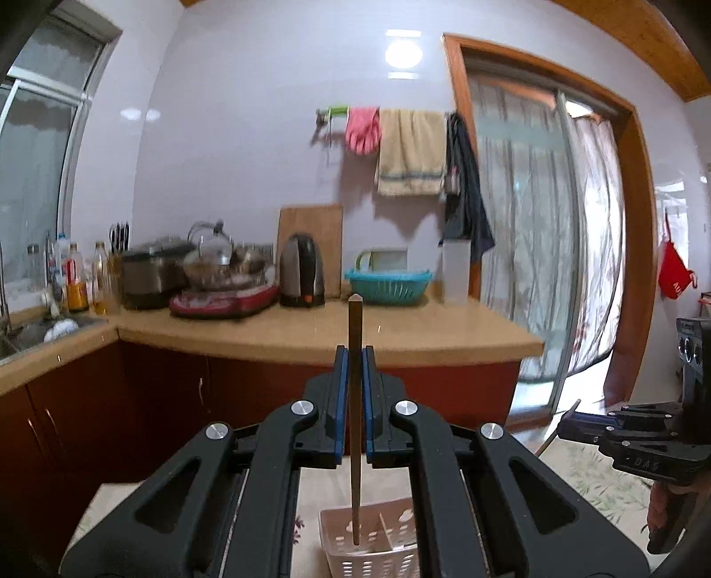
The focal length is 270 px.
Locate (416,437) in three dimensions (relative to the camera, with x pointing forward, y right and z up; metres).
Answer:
(0.065, 0.017, -0.041)

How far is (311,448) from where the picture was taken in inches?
2.58

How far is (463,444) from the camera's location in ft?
0.204

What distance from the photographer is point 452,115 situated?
873 millimetres

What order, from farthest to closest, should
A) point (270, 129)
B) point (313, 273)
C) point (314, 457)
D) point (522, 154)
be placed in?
point (522, 154) → point (270, 129) → point (313, 273) → point (314, 457)

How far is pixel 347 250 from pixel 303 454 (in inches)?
39.61

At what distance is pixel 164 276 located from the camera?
75.7cm

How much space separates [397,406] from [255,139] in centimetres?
123.6

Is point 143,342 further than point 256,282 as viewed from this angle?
No

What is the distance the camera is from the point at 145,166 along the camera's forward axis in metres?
1.055

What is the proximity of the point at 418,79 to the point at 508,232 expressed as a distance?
2.778 ft

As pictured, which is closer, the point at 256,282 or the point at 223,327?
the point at 223,327

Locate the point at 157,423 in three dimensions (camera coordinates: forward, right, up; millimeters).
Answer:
(609, -616, -424)

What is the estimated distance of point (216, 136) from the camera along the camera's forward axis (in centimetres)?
101.6

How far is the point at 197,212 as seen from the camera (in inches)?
42.04

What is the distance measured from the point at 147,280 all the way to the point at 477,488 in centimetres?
98.4

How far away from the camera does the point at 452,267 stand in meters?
0.814
